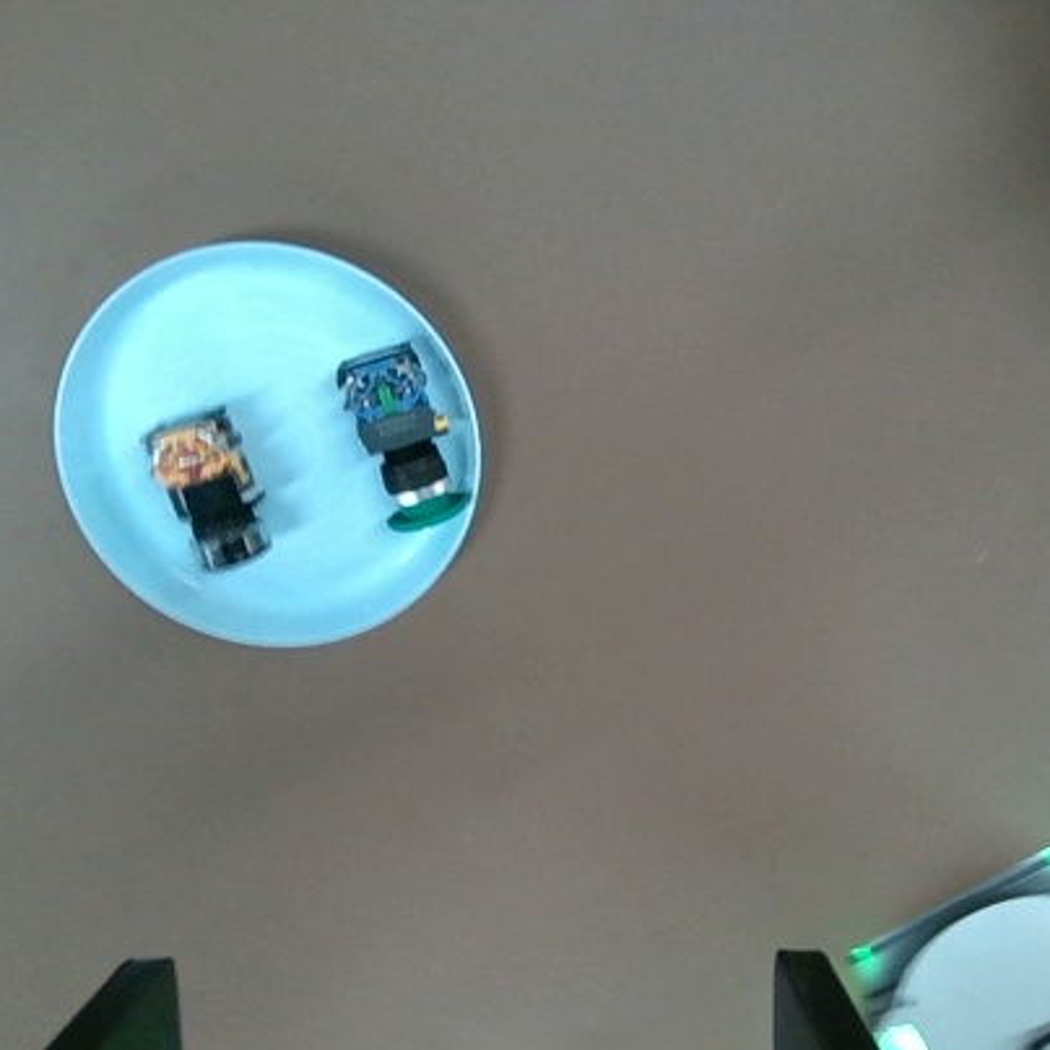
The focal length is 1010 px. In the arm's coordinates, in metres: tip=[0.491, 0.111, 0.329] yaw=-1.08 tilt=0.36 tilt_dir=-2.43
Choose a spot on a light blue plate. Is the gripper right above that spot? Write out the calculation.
Light blue plate: at (245, 328)
Spot straight below the gripper: (460, 428)
Error right in the picture ≈ -0.091 m
Error up in the picture ≈ 0.049 m
Picture right, in the arm's axes = (cos(yaw), sin(yaw)) = (cos(-1.08), sin(-1.08)) = (0.471, -0.882)
Picture up, in the arm's axes = (-sin(yaw), cos(yaw)) = (0.882, 0.471)
Move = error right · picture right + error up · picture up = -0.091 · (0.471, -0.882) + 0.049 · (0.882, 0.471) = (0.000, 0.103) m
New position = tip + move = (0.491, 0.111) + (0.000, 0.103) = (0.491, 0.214) m
Distance to move = √(0.000² + 0.103²) = 0.103 m
Lined up (within 0.02 m)? 0.103 ≥ 0.02, so no
